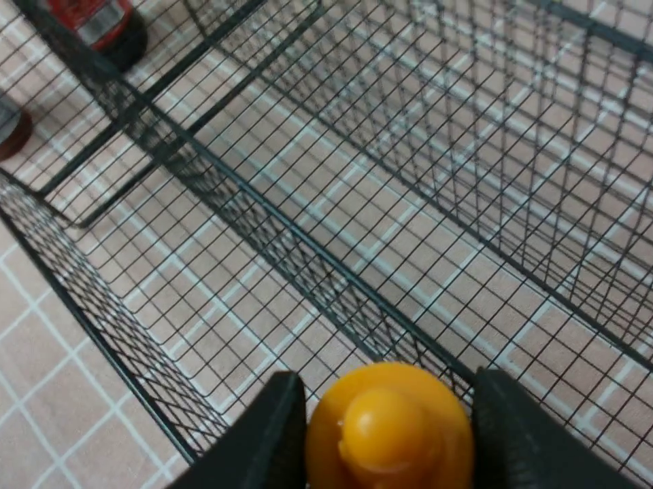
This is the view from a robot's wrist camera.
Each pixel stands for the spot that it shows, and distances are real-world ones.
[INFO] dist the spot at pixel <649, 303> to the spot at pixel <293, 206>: 21 cm
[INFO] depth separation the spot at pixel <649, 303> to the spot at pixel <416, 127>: 9 cm
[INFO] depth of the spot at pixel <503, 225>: 33 cm
